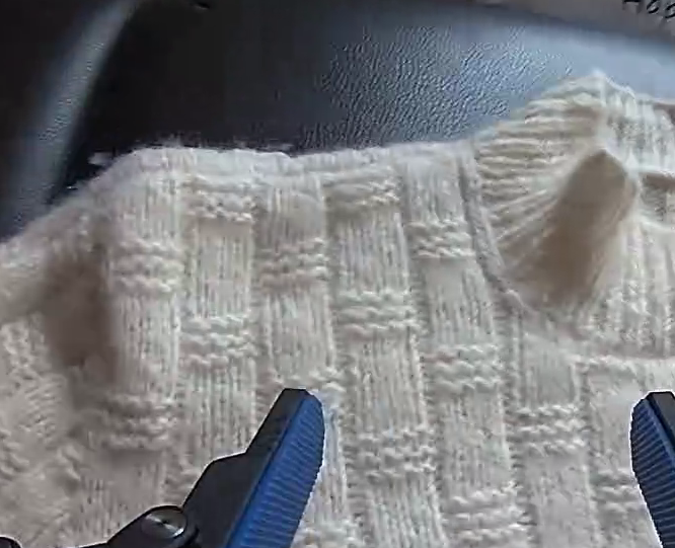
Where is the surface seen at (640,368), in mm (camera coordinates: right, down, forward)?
(78, 26, 148)

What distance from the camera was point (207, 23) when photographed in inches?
8.95

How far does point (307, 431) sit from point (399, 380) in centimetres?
3.8

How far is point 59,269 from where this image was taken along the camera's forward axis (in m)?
0.143

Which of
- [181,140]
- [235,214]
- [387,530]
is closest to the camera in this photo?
[387,530]

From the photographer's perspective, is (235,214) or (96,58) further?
(96,58)

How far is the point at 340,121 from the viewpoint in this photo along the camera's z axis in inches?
8.19

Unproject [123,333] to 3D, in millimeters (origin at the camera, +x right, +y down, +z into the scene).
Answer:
(-50, 14, 138)

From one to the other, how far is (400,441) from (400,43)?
0.156m

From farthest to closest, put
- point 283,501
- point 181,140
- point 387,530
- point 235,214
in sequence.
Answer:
1. point 181,140
2. point 235,214
3. point 387,530
4. point 283,501

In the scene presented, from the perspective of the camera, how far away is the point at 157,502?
12.4cm

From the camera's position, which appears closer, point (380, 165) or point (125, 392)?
point (125, 392)

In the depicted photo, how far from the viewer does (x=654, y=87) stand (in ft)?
0.753

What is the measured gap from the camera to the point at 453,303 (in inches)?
6.05

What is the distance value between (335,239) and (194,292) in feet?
0.127

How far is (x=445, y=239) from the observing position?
0.530 ft

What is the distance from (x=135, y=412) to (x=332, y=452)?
0.147 feet

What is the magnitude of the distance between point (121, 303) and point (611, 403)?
0.122 meters

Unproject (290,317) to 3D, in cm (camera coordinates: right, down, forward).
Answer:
(-1.1, 1.0, 14.6)

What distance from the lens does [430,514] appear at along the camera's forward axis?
5.07 inches

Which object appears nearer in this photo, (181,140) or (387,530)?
(387,530)

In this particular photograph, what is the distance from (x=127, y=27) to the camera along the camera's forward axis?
9.08 inches

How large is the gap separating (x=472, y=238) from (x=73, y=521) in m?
0.122
